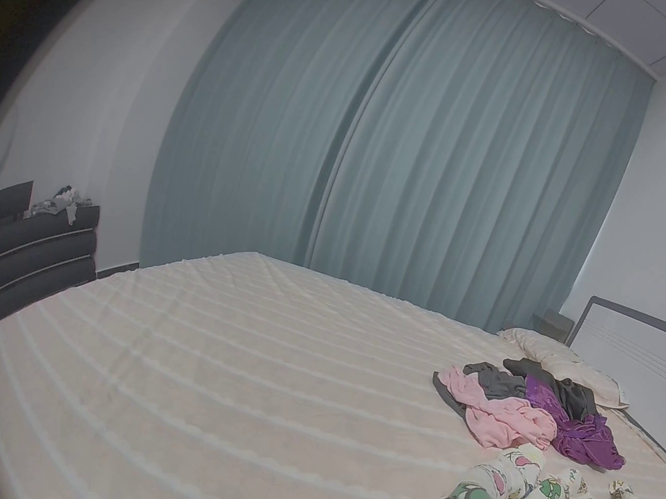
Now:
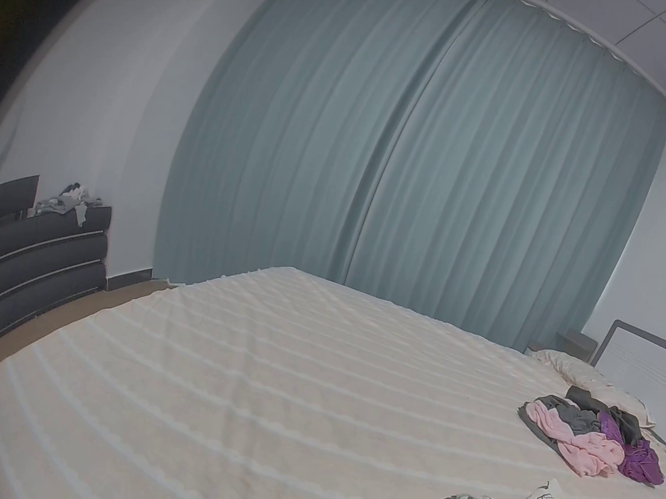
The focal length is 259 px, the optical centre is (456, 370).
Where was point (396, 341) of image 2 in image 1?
[324, 309]
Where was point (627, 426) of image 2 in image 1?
[575, 399]
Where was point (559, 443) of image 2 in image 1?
[467, 408]
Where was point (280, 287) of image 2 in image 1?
[231, 266]
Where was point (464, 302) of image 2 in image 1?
[428, 282]
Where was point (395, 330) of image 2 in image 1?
[332, 301]
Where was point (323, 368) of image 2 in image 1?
[225, 324]
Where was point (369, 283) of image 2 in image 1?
[333, 265]
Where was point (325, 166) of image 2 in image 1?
[290, 154]
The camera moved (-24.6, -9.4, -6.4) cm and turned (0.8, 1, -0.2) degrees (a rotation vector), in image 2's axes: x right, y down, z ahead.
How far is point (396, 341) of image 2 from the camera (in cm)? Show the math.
Same point in image 1: (324, 309)
Lens distortion: too large to triangulate
Depth by eye: about 83.0 cm
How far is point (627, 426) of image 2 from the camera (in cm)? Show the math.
Same point in image 1: (575, 399)
Lens distortion: too large to triangulate
Depth by eye: about 73.5 cm
